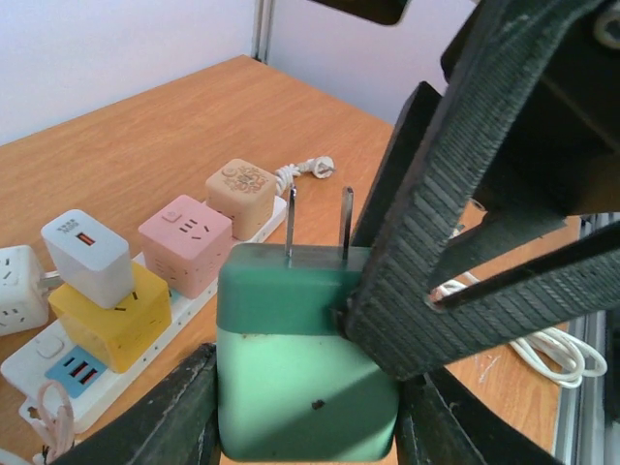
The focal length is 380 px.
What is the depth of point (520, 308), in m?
0.064
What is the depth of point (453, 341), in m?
0.067
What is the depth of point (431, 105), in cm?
12.6
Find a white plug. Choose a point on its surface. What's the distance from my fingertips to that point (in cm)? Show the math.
Where the fingertips would meet: pixel (309, 363), depth ~ 9.5 cm
White plug: pixel (89, 254), depth ~ 23.2 cm
Forward = object depth - fingertip depth = 23.2 - 9.5 = 13.7 cm
Right of the fingertips ~ -13.5 cm
Down from the fingertips ~ -1.9 cm
Distance = sqrt(forward**2 + right**2 + down**2) = sqrt(13.7**2 + (-13.5)**2 + (-1.9)**2) = 19.3 cm
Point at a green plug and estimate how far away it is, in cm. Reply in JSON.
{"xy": [304, 397], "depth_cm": 8.0}
